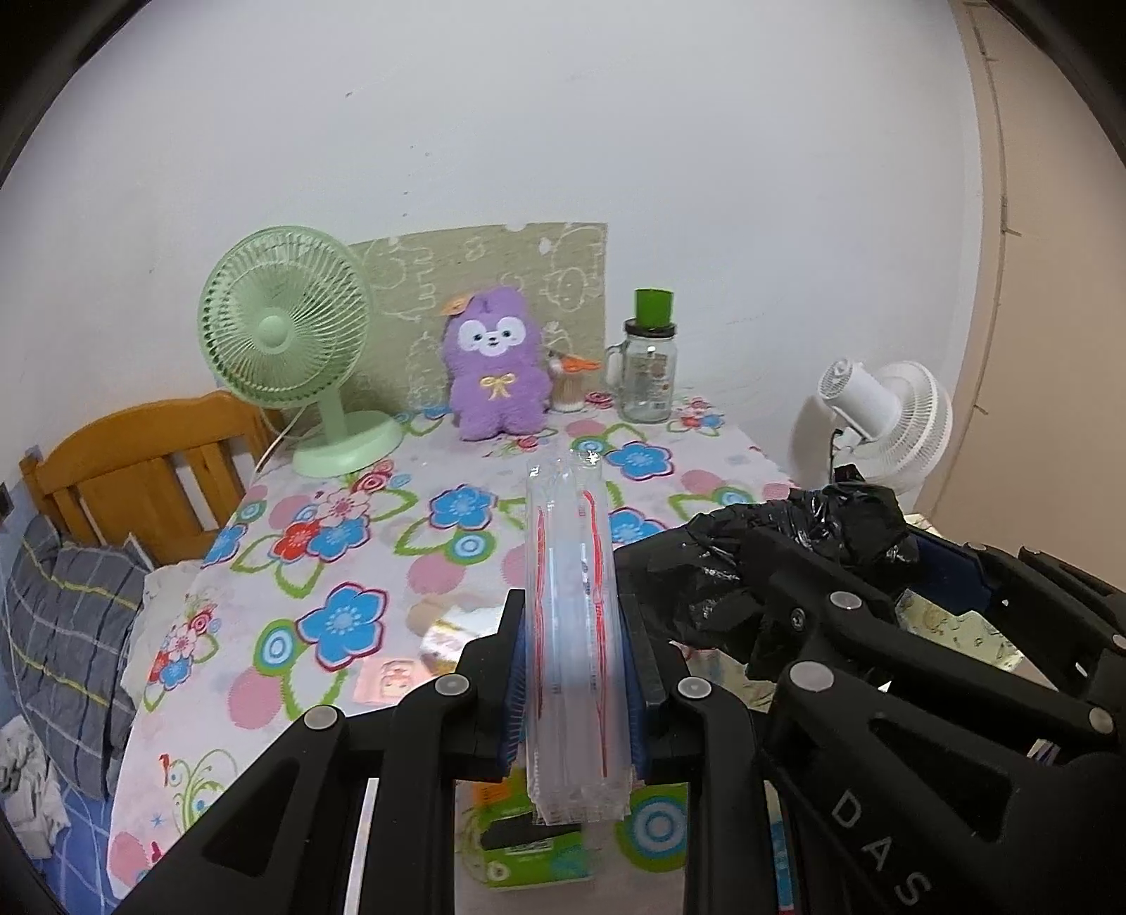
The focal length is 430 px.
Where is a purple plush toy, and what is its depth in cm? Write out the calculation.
Position in the image: (490, 348)
Endpoints: (450, 370), (540, 356)
Size in the image = √((540 - 450)² + (370 - 356)²) = 91 px
True size ≈ 12.5 cm
Distance from the camera = focal length · true size / size in the image = 430 · 12.5 / 91 = 59.1 cm
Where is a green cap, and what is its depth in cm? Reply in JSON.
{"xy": [651, 303], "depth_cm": 52.3}
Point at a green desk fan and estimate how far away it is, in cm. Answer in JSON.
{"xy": [287, 300], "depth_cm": 34.3}
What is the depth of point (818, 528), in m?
0.104
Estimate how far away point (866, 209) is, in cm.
58.1
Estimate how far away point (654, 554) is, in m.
0.132
